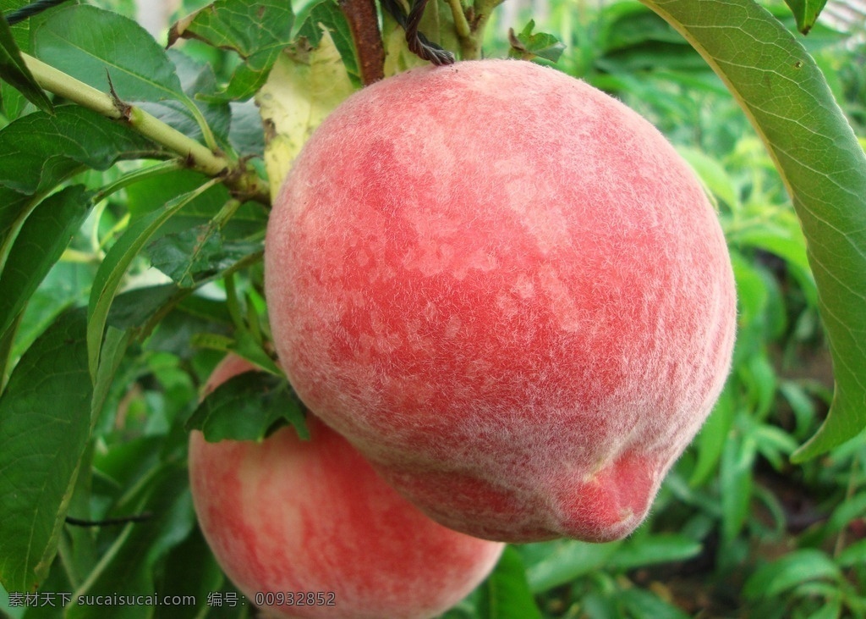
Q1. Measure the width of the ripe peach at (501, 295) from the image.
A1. approximately 8.2 centimetres

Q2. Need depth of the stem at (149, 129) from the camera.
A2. approximately 22.5 centimetres

